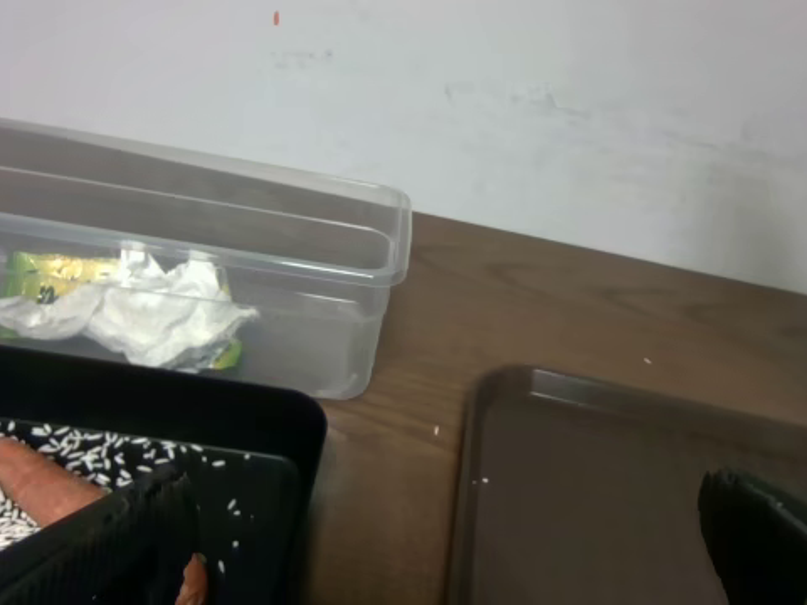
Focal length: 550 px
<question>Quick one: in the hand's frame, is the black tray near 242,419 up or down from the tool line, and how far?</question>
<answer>Down 0.107 m</answer>
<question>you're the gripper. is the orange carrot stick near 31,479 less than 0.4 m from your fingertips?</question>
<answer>Yep</answer>
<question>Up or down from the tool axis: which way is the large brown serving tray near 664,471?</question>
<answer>Down</answer>
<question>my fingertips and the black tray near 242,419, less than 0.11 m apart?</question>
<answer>Nope</answer>
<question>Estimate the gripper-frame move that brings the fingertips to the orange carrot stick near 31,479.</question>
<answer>Left 0.179 m, down 0.098 m, forward 0.104 m</answer>
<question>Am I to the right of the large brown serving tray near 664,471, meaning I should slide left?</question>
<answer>Nope</answer>
